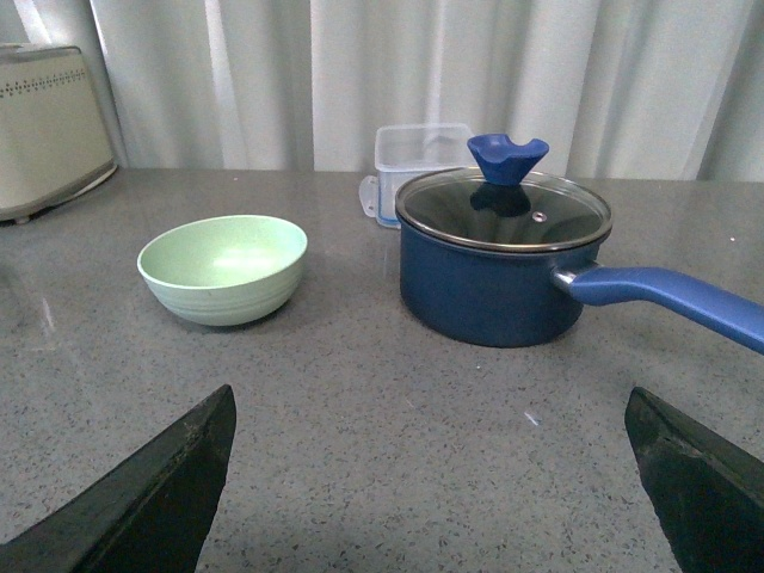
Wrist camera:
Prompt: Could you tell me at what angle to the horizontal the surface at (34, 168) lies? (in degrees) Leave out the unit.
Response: 90

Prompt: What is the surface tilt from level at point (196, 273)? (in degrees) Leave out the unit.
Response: 54

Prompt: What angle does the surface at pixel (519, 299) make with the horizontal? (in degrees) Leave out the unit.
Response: 85

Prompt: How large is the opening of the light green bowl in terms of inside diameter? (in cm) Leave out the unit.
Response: 13

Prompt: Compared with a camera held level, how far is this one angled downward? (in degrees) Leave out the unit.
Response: 30

